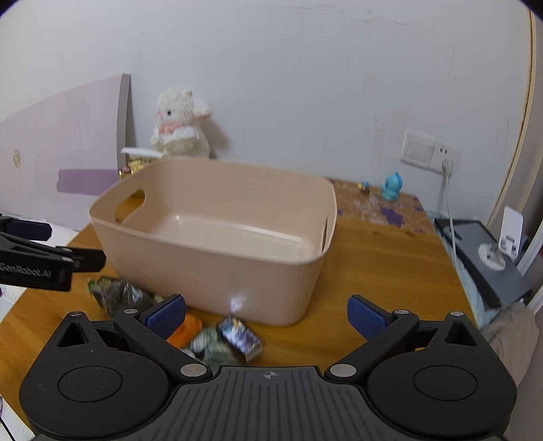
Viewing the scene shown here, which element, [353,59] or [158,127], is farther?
[158,127]

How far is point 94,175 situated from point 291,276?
77.2 centimetres

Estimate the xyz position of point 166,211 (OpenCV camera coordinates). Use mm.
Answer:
(-192, -48, 437)

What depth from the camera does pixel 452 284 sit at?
0.36 meters

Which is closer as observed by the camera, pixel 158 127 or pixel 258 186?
pixel 258 186

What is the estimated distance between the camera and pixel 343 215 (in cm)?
50.8

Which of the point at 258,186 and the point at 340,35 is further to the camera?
the point at 340,35

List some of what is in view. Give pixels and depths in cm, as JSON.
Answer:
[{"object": "small glossy blue box", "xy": [239, 336], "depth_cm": 25.3}]

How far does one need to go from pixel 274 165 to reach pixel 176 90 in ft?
1.09

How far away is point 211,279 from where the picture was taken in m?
0.24

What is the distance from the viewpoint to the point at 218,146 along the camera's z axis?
2.184 feet

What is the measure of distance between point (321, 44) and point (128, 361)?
25.81 inches

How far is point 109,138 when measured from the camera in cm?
59.9

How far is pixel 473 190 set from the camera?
578 mm

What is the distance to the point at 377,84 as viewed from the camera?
49.2cm

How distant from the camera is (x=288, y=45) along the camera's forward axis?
0.47 metres

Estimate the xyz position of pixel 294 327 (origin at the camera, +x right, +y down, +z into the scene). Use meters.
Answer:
(0.028, 0.108, 0.291)

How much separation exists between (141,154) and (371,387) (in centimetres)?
57.0
